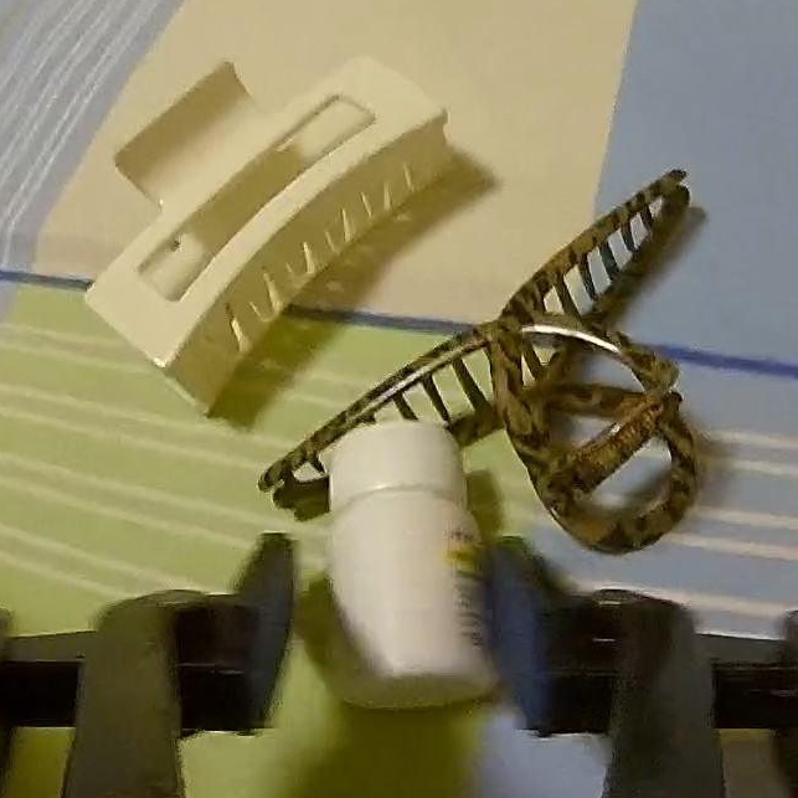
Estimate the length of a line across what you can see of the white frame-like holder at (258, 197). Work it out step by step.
True span ≈ 5.1 cm
Edge pixels: (167, 110), (325, 265)
Span in pixels = sqrt((325 - 167)^2 + (265 - 110)^2) = 221 px
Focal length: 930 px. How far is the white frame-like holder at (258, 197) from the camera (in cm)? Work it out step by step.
Depth = focal length * true span / span in pixels = 930 * 5.1 / 221 = 21.5 cm
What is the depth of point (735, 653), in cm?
8.8
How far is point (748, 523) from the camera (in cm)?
16.6
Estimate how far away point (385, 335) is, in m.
0.205
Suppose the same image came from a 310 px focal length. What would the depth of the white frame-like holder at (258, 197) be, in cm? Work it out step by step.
Depth = focal length * true span / span in pixels = 310 * 5.1 / 221 = 7.2 cm
